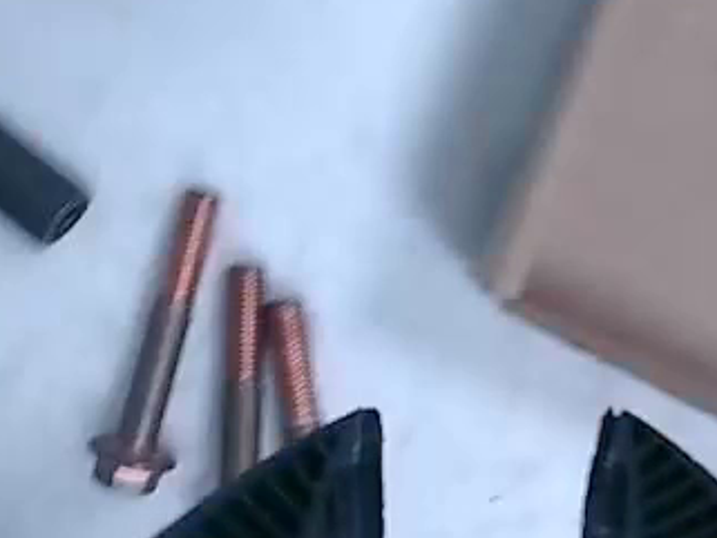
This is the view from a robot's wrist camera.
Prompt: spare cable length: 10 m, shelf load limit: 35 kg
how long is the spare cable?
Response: 10 m

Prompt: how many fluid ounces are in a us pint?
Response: there are 16 us fluid ounces in a us pint.

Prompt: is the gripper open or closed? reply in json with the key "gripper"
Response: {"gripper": "open"}

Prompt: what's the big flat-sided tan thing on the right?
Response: looks like a cardboard box

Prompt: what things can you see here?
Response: there are three coppery bolts, a dark cylinder, a tan box and the two black gripper fingers on a pale surface.

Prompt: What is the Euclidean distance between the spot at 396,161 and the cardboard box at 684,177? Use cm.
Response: Just about 7.4 cm.

